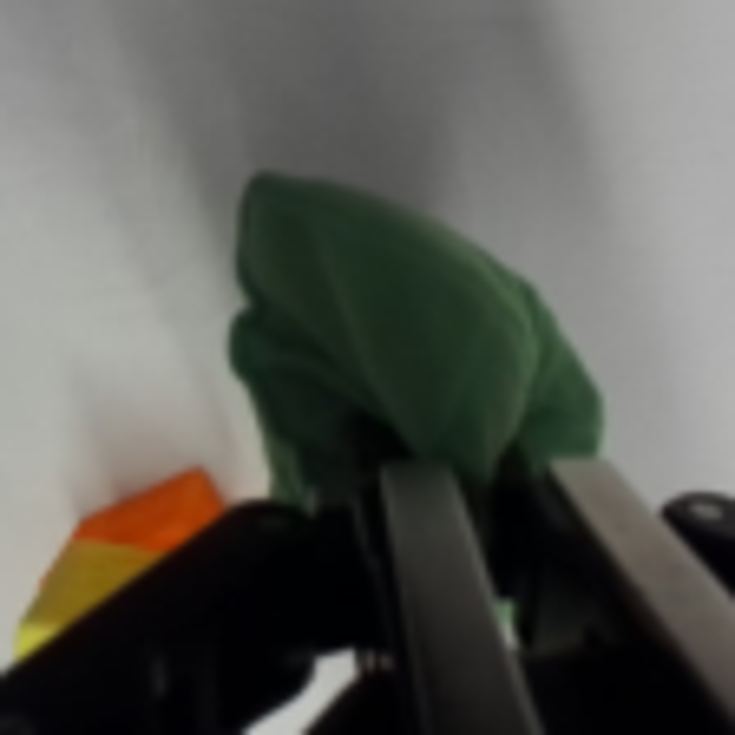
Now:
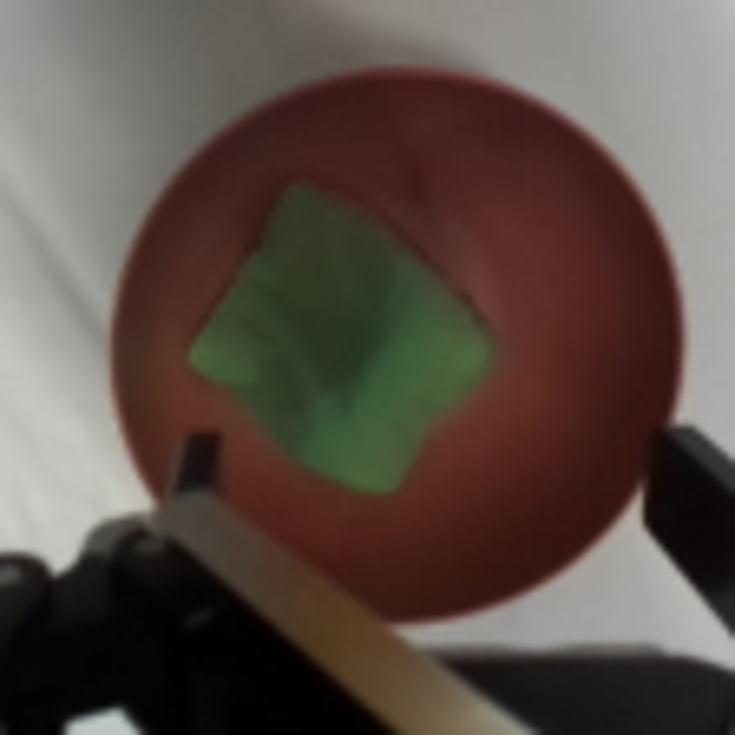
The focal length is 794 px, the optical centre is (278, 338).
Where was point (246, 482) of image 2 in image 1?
out of view
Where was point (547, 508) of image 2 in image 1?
out of view
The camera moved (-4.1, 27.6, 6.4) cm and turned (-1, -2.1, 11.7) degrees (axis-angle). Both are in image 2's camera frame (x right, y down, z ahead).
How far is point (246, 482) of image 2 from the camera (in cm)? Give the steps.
In image 1: out of view, so can't triangulate
Estimated depth ≈ 28.9 cm
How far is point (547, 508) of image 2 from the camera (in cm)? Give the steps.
In image 1: out of view, so can't triangulate
Estimated depth ≈ 28.0 cm
